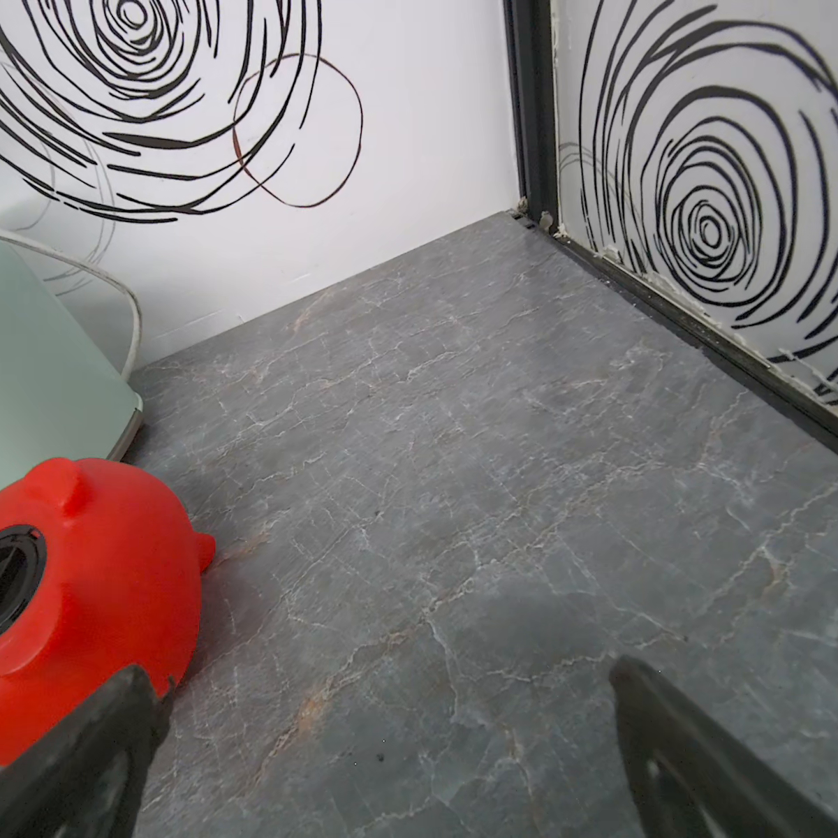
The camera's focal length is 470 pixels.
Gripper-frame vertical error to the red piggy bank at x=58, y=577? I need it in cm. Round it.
Down by 4 centimetres
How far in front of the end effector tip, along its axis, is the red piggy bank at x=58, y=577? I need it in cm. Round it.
About 6 centimetres
